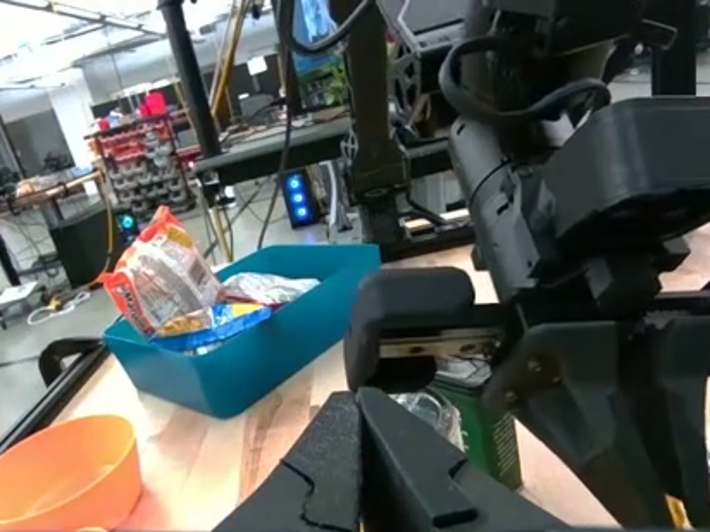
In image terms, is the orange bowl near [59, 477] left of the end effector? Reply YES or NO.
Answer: YES
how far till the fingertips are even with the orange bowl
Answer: 0.269 metres
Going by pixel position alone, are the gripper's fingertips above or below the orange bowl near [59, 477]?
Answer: above
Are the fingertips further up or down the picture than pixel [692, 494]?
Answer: up
